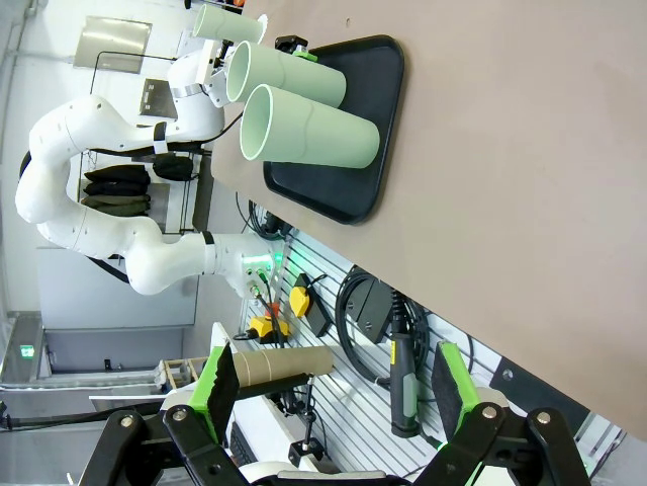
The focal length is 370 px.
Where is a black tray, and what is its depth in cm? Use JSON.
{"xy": [340, 192], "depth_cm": 52.4}
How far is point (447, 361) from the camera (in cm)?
11.9
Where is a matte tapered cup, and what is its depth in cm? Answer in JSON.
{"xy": [286, 127], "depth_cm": 36.6}
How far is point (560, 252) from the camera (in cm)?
26.8
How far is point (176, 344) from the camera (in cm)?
464.9
